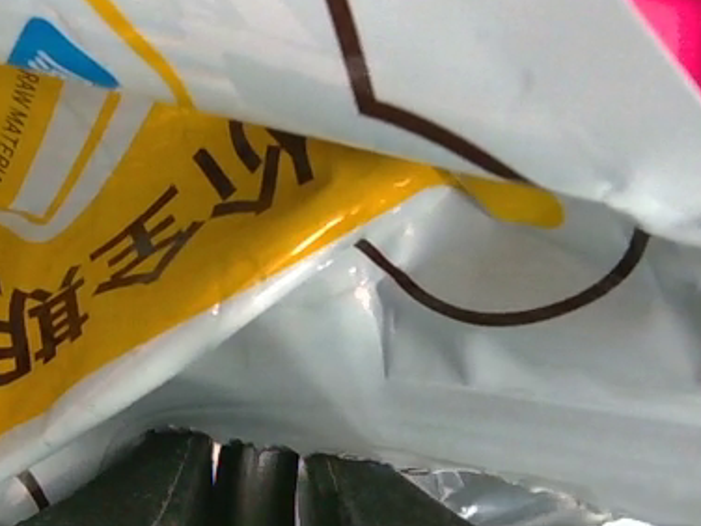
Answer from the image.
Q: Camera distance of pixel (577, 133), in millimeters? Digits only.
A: 86
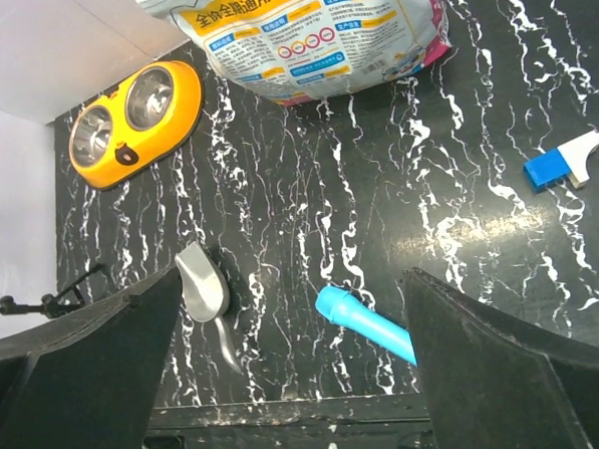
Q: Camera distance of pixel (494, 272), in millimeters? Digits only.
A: 495
